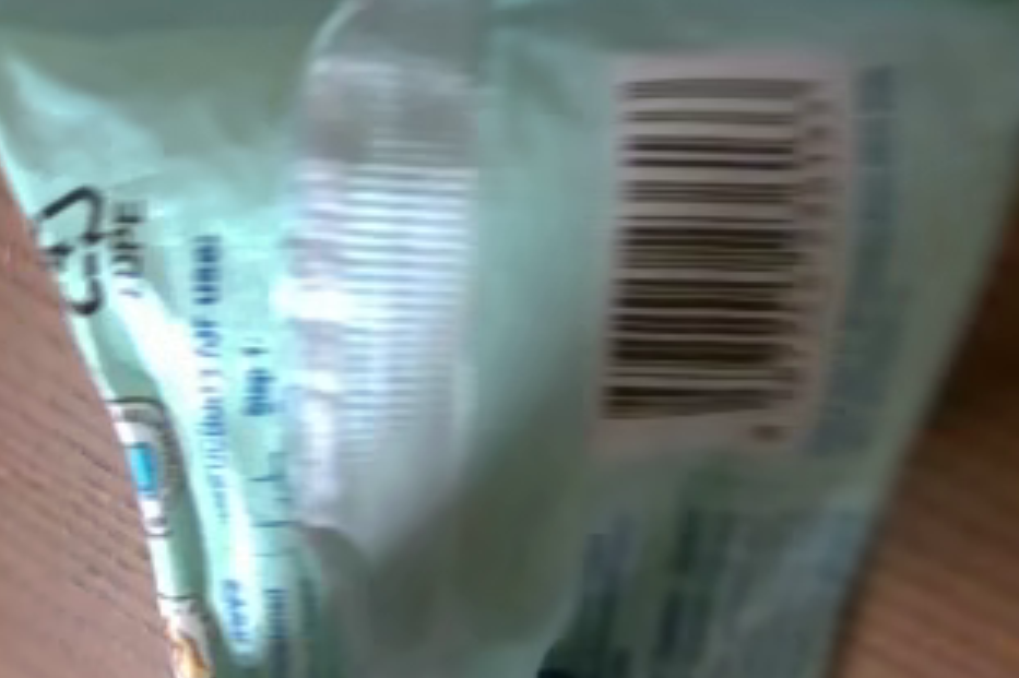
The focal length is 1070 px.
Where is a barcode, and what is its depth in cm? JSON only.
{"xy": [735, 122], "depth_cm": 8.0}
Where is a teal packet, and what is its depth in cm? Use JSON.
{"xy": [516, 191], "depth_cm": 8.3}
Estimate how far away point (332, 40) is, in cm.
8.2
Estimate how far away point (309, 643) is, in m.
0.098
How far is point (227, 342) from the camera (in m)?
0.090
